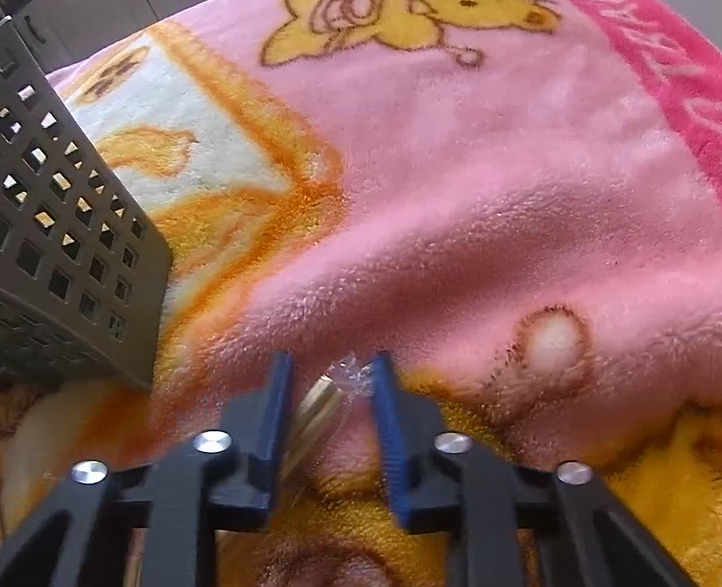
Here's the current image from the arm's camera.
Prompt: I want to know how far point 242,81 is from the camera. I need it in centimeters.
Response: About 22.2 centimeters.

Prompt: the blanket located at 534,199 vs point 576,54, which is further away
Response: Point 576,54.

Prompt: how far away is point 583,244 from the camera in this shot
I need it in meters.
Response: Close to 0.126 meters.

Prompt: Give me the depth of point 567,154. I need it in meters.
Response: About 0.146 meters from the camera.

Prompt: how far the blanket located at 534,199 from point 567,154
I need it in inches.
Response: My estimate is 1.3 inches.

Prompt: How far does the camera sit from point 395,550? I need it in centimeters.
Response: I'd estimate 9.7 centimeters.

